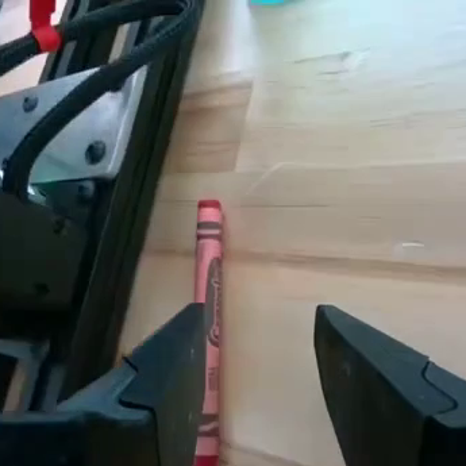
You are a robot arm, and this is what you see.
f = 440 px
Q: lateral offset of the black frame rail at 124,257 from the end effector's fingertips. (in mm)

Left by 46 millimeters.

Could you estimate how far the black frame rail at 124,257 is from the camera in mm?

159 millimeters.

